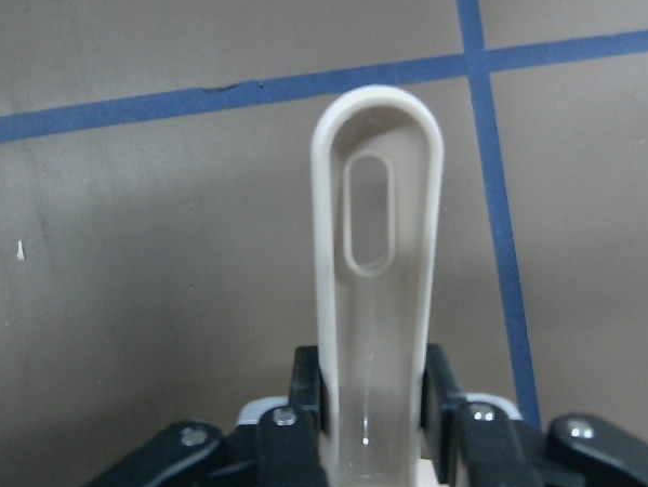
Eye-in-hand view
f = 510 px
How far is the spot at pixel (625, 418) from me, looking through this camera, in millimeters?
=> Roughly 231 millimeters.
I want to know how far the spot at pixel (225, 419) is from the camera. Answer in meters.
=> 0.213 meters from the camera.
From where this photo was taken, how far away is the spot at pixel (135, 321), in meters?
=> Looks like 0.207 meters.
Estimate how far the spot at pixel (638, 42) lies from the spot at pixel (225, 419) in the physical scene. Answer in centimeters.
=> Estimated: 24.6 centimeters.
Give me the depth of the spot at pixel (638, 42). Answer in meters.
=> The camera is 0.224 meters from the spot at pixel (638, 42).
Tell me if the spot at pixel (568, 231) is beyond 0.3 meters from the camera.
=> No.
